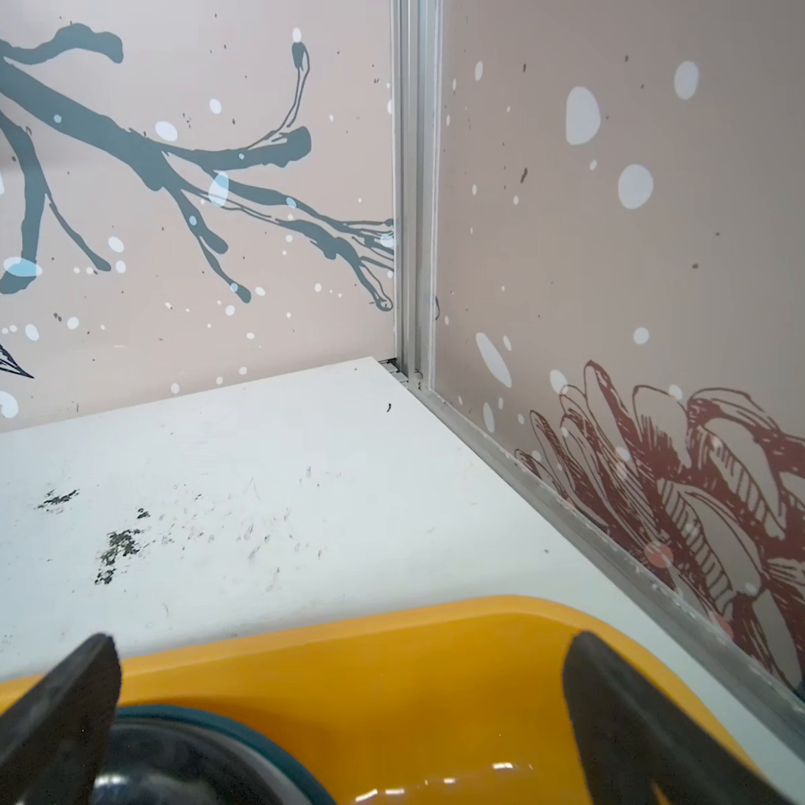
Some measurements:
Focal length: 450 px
1. What is the fingertip distance to the yellow plastic bin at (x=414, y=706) (centimetres)? Number only.
10.6
